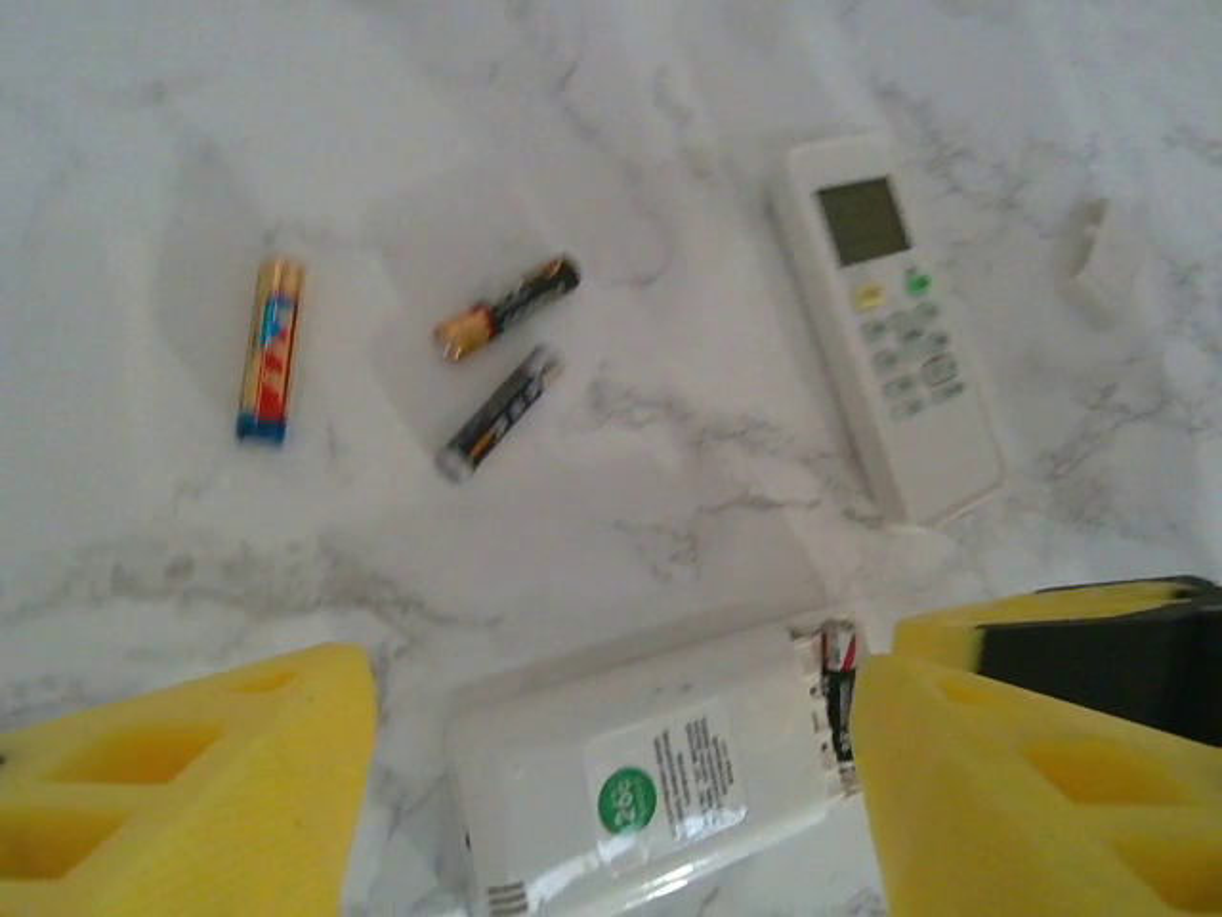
[request] Should a rope on the white remote control be pulled leftwards to centre it in the frame?
[reply] yes
[request] Sweeping the white remote control farther from the battery located at (478, 325): fingers go on which side of the white remote control, right or left, in the camera view?
[reply] left
